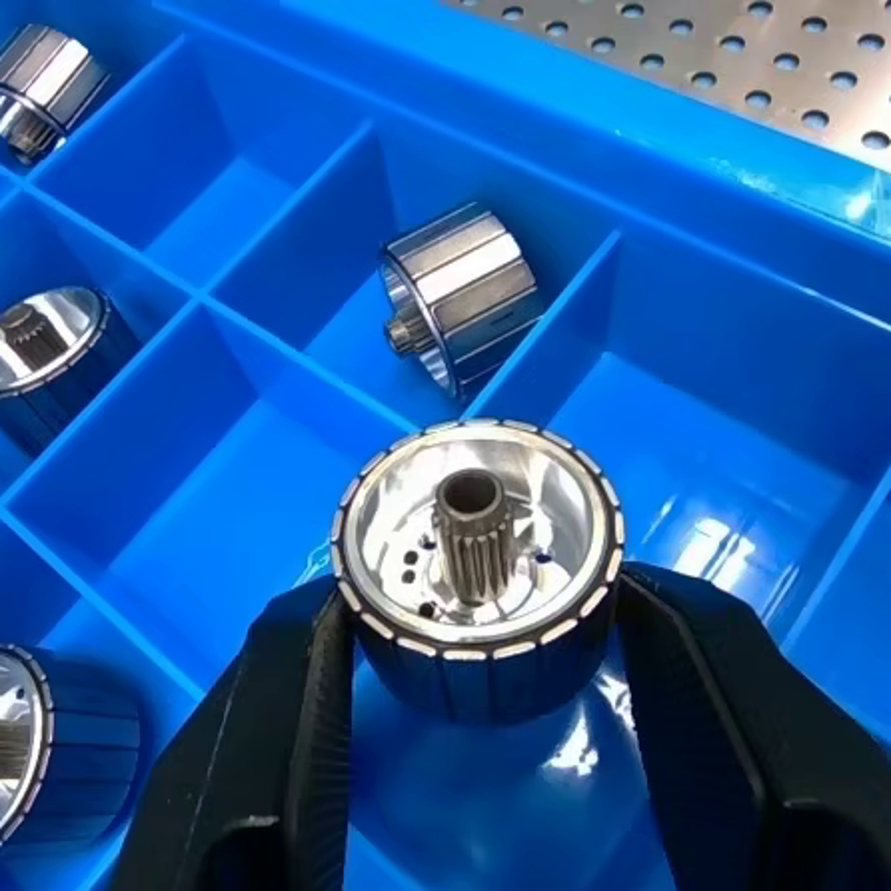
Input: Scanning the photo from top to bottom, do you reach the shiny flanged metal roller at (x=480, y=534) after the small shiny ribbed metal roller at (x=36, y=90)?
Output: yes
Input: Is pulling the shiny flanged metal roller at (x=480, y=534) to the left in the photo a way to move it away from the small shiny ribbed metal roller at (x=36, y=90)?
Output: no
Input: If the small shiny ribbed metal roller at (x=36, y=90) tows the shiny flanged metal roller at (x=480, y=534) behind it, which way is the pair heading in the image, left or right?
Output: left
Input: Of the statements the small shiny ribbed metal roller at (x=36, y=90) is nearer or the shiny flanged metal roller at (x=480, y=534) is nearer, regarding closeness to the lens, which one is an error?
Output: the small shiny ribbed metal roller is nearer
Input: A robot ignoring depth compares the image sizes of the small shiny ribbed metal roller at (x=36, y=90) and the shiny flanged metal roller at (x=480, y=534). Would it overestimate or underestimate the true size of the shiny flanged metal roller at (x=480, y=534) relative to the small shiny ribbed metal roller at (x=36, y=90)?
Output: overestimate
